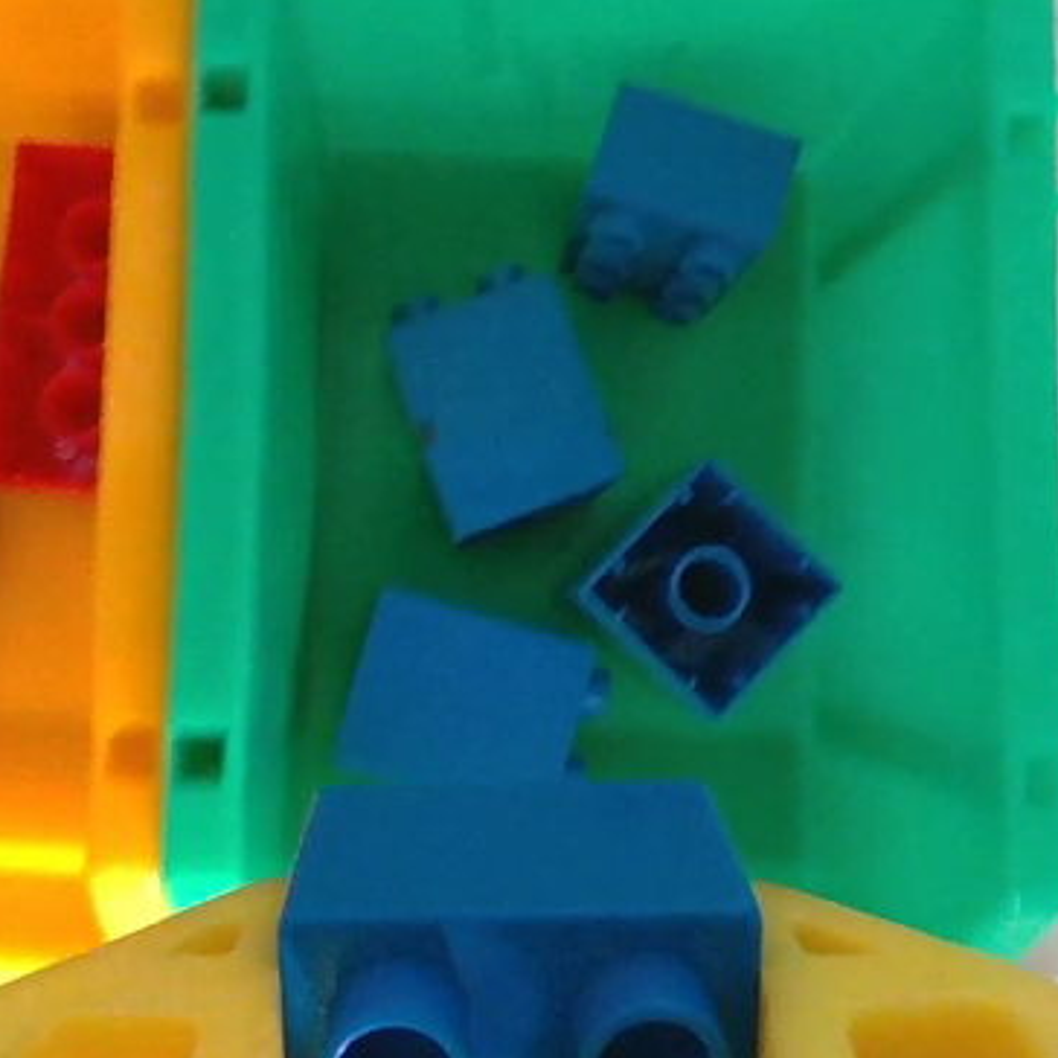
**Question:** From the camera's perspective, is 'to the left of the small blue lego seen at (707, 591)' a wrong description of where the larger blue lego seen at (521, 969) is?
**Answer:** no

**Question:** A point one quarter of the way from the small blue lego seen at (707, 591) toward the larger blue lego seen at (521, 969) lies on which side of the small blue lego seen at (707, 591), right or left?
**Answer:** left

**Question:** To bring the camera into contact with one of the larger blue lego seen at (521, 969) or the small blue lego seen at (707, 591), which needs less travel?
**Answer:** the larger blue lego

